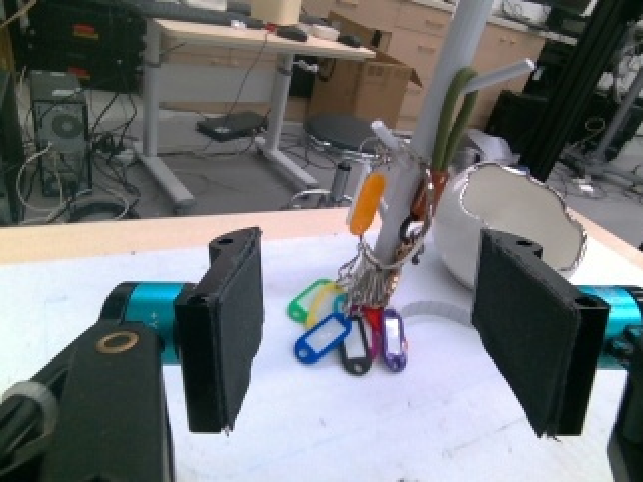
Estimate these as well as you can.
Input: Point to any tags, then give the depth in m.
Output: (354, 326), 0.33 metres
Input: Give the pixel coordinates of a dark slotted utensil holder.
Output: I can't find the dark slotted utensil holder in this picture.
